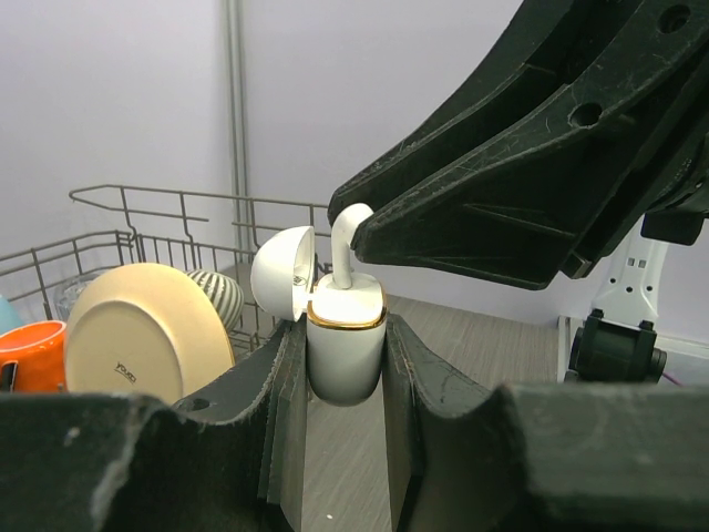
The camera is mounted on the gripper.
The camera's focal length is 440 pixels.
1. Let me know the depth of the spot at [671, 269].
71.0 cm
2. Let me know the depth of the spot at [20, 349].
42.0 cm
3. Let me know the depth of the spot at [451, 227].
14.4 cm
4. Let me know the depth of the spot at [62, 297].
52.7 cm
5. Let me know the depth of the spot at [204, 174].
91.6 cm
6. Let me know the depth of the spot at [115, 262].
73.8 cm
